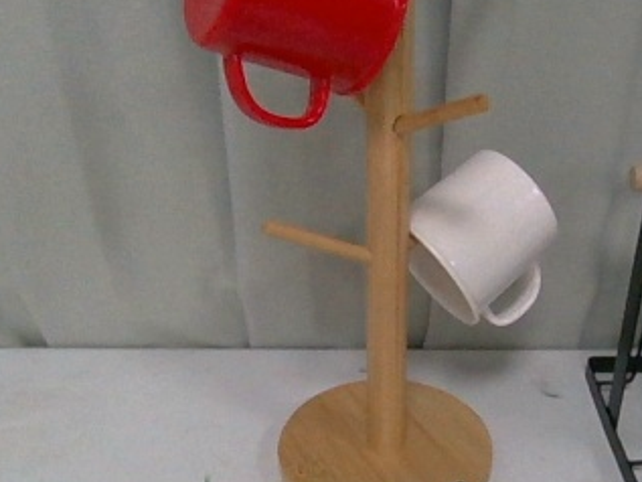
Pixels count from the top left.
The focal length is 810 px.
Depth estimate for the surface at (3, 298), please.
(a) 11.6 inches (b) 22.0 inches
(b)
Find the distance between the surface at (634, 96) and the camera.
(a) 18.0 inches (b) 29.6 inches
(a)
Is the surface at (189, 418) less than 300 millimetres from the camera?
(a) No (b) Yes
(a)
